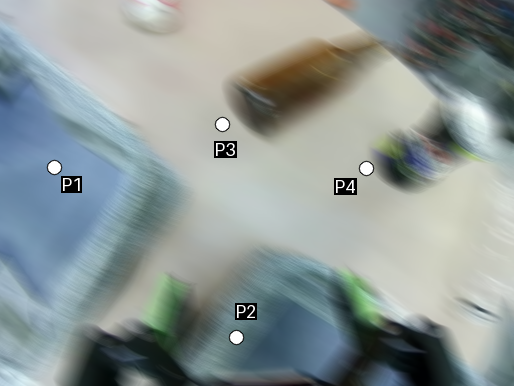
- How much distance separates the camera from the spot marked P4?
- approximately 295mm
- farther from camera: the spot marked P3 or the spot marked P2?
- the spot marked P3
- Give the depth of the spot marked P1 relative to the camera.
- approximately 240mm
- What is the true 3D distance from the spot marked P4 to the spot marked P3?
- approximately 157mm
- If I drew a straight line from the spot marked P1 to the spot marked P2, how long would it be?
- approximately 242mm
